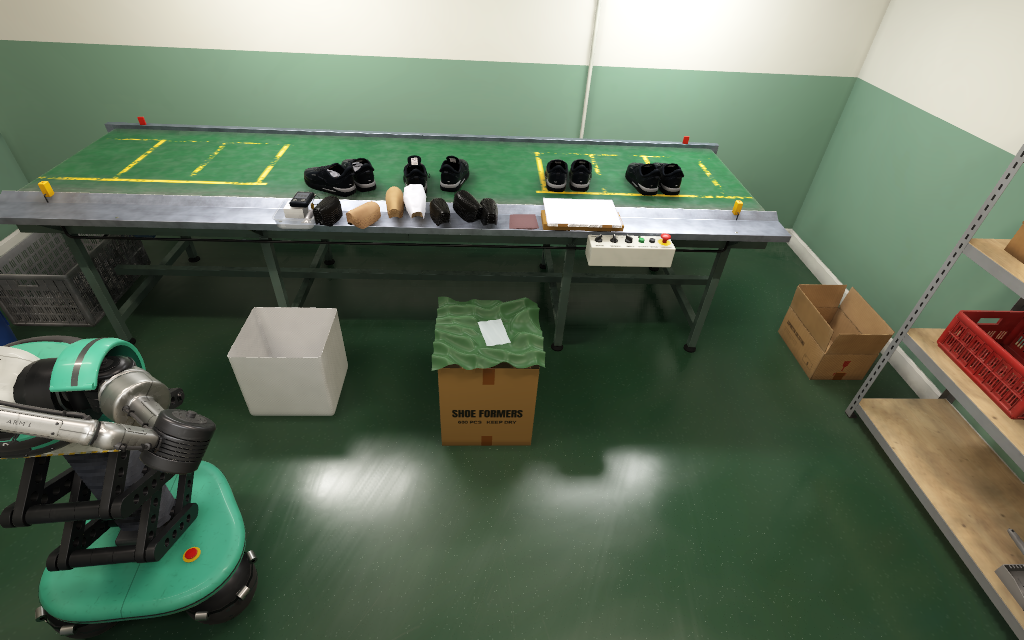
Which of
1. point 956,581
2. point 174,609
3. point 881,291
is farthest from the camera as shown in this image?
point 881,291

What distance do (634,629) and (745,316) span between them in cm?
193.9

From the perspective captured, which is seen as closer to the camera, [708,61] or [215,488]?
[215,488]

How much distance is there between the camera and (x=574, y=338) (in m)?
2.826

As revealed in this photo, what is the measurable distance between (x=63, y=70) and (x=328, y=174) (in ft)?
6.543

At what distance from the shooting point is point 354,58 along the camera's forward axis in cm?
291.5

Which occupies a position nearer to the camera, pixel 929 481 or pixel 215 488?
pixel 215 488

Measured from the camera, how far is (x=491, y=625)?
5.576 feet

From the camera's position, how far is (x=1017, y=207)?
84.87 inches

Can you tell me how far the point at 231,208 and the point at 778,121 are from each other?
3.073 m

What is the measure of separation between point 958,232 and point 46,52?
4.686 metres

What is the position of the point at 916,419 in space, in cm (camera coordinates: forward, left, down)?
(235.5, -180.6, 44.4)

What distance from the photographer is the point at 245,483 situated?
6.736 feet

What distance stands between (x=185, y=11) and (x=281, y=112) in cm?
62.6

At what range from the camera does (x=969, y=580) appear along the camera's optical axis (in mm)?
1894

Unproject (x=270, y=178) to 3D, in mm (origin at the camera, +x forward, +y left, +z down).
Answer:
(2340, 1071, -628)

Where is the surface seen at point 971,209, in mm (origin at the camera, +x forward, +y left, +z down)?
(2357, -2053, -494)

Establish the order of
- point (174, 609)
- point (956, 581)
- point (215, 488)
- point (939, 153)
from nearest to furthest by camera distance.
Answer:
point (174, 609) → point (215, 488) → point (956, 581) → point (939, 153)

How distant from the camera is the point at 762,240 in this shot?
2.212 metres

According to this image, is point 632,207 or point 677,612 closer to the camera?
point 677,612

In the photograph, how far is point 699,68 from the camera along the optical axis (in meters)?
3.019

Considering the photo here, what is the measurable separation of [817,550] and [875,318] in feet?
4.153

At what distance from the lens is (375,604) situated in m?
1.732
